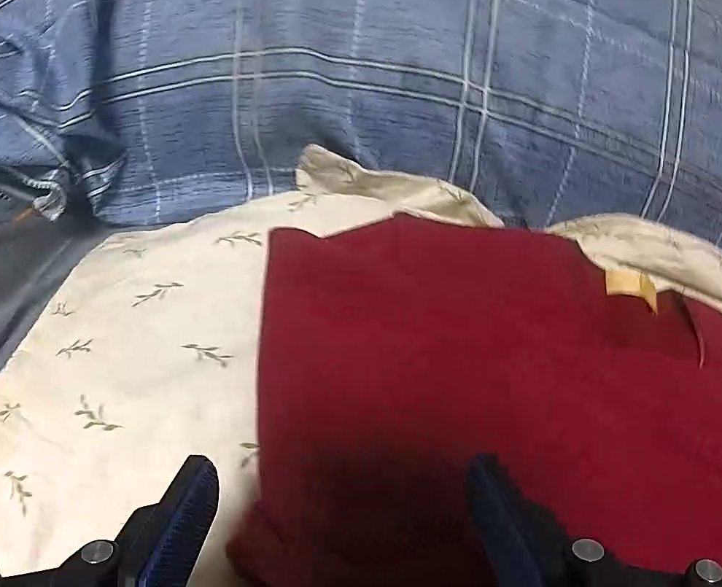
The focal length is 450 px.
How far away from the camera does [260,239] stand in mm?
231

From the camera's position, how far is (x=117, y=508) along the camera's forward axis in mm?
123

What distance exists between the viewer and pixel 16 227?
0.739 feet

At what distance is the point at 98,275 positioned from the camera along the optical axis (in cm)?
23.2

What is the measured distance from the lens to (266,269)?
0.203 meters

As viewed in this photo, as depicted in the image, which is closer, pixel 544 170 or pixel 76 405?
pixel 76 405

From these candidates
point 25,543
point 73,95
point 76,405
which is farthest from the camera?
point 73,95

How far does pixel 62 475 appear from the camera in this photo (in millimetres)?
129

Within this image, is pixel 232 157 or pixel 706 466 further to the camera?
pixel 232 157

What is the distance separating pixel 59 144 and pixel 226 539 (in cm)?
27.2

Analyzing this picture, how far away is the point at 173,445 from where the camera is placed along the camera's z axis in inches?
5.69

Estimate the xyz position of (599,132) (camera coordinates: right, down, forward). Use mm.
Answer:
(161, -112, 259)

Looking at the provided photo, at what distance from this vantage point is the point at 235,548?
120 millimetres

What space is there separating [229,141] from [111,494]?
0.758ft

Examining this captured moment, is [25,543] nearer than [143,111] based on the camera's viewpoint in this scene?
Yes

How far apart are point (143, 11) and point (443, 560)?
14.12 inches

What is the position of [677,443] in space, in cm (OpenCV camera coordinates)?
(13.5, 5.9, 14.7)

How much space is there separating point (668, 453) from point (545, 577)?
0.124m

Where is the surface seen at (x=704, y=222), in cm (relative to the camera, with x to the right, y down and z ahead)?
(26.5, -6.2, 26.8)

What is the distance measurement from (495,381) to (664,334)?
0.135 meters

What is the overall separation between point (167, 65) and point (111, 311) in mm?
176

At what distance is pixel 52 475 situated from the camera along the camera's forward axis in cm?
12.9

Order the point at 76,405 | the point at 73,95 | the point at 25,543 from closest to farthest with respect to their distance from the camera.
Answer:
the point at 25,543 < the point at 76,405 < the point at 73,95
